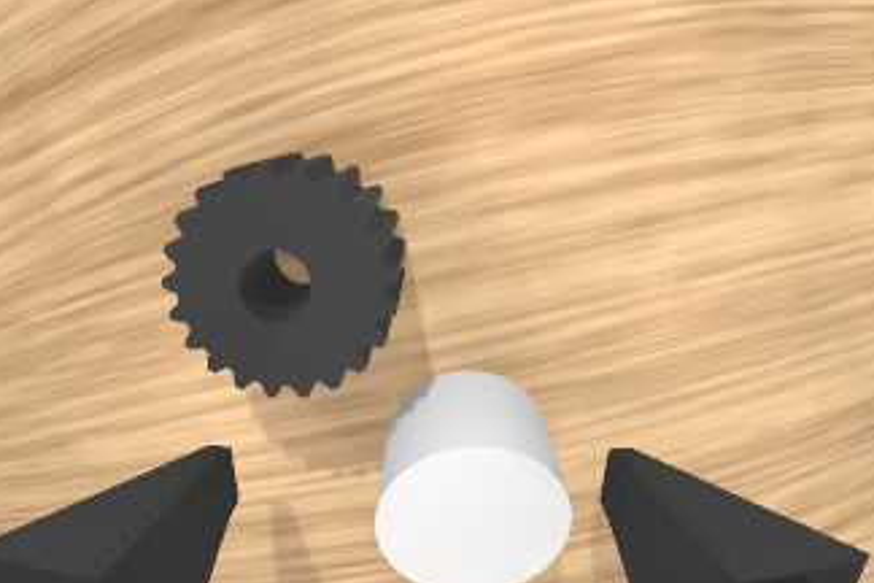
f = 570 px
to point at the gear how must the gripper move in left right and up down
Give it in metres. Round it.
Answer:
0.03 meters left / 0.04 meters up
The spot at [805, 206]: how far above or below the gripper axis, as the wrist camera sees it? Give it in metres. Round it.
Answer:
0.05 meters up
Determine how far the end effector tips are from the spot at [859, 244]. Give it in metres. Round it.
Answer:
0.11 meters
